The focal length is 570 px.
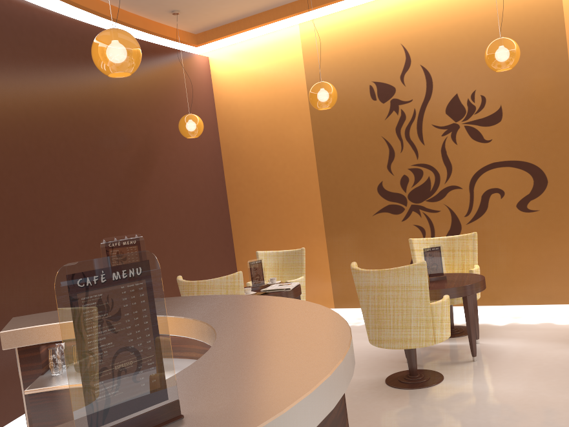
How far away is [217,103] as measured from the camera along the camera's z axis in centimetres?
831

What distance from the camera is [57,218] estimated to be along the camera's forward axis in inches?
220

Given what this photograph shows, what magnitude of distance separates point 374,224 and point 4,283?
167 inches

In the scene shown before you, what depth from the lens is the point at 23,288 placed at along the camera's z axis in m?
5.04

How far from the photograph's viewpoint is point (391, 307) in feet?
14.3

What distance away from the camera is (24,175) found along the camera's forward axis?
523cm

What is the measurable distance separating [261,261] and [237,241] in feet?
6.86

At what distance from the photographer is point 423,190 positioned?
269 inches

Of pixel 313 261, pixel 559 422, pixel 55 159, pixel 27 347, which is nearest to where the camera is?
pixel 27 347

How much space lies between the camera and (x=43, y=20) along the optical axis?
5750 mm

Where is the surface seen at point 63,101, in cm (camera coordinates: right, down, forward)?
(-223, -113, 588)

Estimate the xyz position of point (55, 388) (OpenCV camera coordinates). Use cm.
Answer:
(-115, 88, 288)

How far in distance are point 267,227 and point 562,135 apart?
3915 mm

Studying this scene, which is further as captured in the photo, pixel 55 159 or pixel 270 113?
pixel 270 113

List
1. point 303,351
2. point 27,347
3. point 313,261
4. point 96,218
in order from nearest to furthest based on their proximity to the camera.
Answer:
point 303,351 → point 27,347 → point 96,218 → point 313,261

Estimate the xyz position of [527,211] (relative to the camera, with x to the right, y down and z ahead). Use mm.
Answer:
(2681, -21, 6259)

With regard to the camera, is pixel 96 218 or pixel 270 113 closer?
pixel 96 218

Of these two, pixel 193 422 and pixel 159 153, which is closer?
pixel 193 422

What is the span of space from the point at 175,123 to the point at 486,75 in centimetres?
387

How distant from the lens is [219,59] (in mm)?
8227

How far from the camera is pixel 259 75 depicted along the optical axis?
7.90 meters

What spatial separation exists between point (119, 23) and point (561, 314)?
5.90 metres

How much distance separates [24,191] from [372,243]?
405cm
